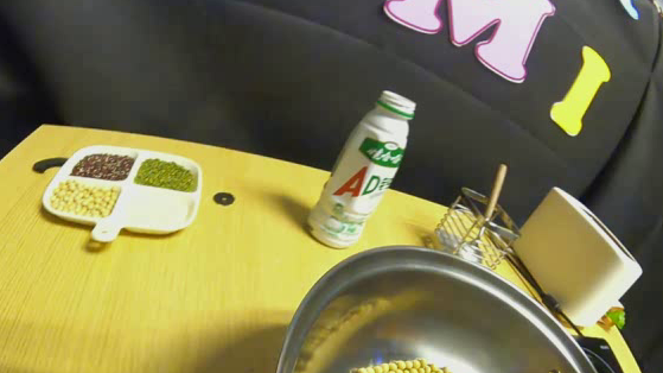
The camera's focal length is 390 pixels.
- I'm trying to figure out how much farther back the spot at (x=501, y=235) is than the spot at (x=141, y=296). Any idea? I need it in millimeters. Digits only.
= 221
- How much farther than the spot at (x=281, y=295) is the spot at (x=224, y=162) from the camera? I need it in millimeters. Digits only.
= 223
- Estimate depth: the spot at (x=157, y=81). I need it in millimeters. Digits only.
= 544
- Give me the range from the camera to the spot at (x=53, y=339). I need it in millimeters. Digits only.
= 191
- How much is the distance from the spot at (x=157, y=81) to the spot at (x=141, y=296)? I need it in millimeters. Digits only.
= 425
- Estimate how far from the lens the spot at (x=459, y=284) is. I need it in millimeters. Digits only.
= 236
